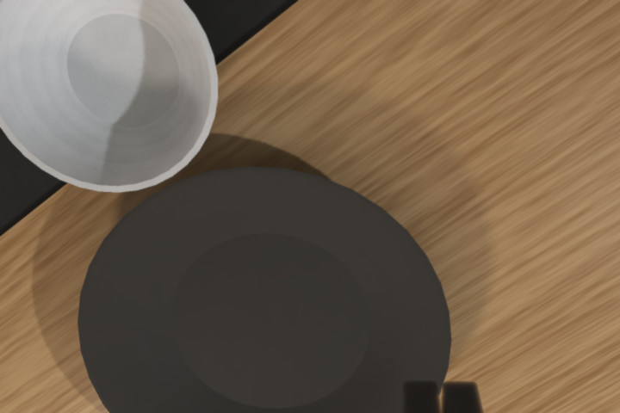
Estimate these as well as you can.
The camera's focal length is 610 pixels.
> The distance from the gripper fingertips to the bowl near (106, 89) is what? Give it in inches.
9 inches.
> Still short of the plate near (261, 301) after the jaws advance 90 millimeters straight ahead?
Yes.
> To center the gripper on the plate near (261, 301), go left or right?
Left.
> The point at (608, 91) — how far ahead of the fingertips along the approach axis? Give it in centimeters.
20 centimeters.
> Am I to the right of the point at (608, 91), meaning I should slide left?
No.
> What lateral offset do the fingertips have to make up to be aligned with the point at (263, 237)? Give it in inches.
Left 3 inches.
